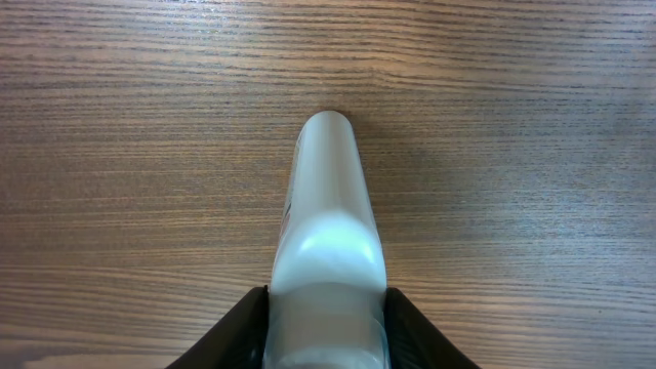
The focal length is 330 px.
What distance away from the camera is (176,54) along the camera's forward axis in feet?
0.486

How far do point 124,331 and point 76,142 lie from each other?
15.2cm

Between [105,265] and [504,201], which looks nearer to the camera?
[504,201]

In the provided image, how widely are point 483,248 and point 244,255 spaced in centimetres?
14.6

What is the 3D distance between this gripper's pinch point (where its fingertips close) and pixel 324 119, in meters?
0.083

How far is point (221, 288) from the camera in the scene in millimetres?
221

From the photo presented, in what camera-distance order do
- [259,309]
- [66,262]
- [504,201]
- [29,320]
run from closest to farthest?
[259,309] → [504,201] → [66,262] → [29,320]

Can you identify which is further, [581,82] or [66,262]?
[66,262]

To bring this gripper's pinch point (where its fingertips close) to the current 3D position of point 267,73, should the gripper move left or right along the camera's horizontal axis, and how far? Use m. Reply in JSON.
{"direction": "left", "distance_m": 0.028}

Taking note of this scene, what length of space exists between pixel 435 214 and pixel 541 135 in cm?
6.6

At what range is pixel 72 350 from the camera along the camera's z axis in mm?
257

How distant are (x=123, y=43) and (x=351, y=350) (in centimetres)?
15.6

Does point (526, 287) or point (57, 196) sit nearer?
point (57, 196)

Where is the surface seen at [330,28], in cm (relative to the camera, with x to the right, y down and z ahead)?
(0.0, -6.7, 14.2)

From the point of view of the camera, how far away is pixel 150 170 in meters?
0.177

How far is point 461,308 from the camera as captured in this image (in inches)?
8.93

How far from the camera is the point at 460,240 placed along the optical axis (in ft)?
0.649

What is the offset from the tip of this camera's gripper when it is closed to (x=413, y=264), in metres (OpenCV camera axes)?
(0.054, 0.016, 0.113)

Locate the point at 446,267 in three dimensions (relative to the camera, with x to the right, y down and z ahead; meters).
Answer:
(0.073, 0.051, 0.208)

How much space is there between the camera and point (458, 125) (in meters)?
0.163

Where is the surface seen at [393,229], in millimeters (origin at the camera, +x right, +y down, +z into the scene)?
(37, 25, 194)

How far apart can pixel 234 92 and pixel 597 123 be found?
17.6 centimetres

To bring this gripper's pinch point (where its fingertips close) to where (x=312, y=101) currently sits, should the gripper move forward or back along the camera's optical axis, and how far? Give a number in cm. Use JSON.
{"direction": "forward", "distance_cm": 6.3}

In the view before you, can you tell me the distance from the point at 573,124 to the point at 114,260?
0.273 metres

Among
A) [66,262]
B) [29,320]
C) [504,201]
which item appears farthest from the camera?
[29,320]

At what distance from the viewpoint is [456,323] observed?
235 mm

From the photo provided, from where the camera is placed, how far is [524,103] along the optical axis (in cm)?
15.7
